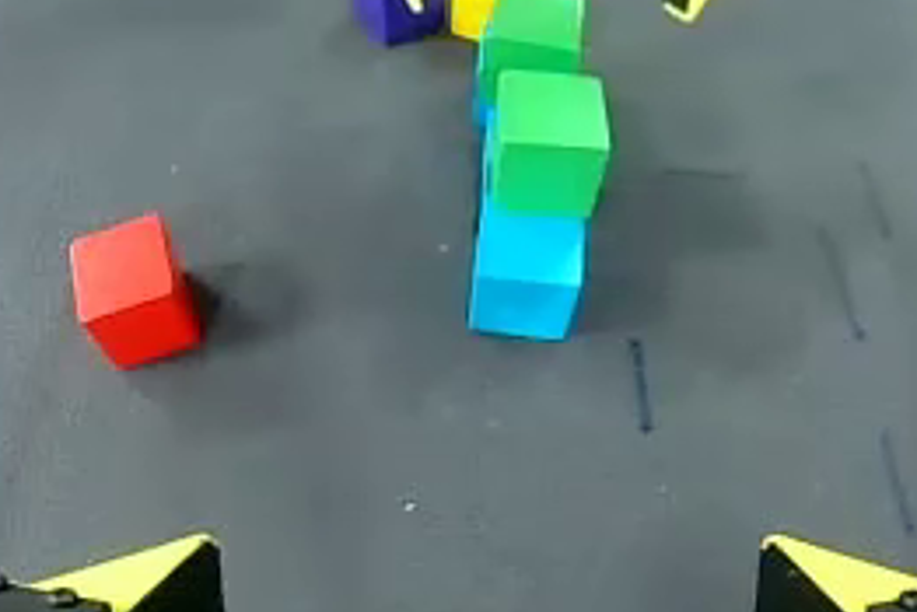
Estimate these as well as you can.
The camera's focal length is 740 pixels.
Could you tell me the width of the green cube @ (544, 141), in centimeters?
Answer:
3.1 cm
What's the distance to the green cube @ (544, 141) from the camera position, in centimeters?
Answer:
It's roughly 19.0 cm from the lens.
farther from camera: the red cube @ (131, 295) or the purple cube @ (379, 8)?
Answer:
The purple cube, by depth.
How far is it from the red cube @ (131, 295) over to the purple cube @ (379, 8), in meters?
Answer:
Around 0.160 m.
